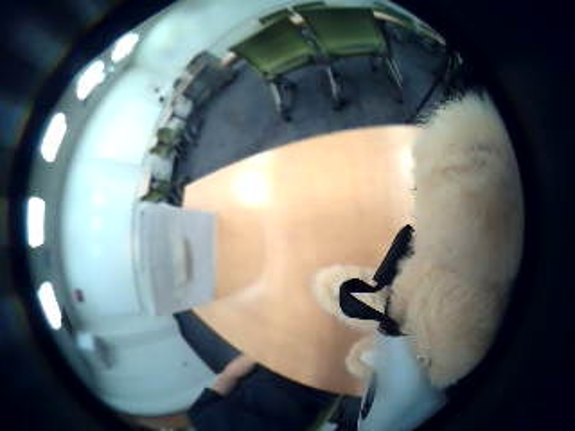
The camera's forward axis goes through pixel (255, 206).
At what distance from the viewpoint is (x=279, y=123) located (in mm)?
1179

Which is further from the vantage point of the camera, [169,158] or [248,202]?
[169,158]

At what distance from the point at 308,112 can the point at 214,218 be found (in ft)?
3.906

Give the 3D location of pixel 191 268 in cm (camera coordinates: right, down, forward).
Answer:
(-14.9, 14.5, 28.9)

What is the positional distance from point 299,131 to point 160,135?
91.91 inches

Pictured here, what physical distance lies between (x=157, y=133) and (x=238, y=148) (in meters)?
1.695

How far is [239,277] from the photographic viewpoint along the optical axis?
28.9cm

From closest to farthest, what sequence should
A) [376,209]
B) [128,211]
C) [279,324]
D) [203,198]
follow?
1. [376,209]
2. [279,324]
3. [203,198]
4. [128,211]

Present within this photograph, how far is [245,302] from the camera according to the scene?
0.268 m

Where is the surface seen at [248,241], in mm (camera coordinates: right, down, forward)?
(-14, 75, 288)

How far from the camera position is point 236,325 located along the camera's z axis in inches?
10.77

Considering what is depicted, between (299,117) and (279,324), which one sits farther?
(299,117)

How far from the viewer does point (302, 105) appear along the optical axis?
1038 millimetres

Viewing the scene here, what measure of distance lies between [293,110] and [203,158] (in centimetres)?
139.7

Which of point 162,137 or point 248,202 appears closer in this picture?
point 248,202

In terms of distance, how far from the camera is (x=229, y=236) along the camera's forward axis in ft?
1.076

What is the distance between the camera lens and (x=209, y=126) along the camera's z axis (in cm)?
205.9

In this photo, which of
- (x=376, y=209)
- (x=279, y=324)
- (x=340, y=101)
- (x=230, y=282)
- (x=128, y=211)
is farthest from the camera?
(x=128, y=211)

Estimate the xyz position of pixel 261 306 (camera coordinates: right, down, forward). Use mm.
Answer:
(12, 203, 243)

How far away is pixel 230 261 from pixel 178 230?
138mm

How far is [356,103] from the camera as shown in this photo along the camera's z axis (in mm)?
736

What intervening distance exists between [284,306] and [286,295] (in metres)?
0.023

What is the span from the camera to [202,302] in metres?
0.301
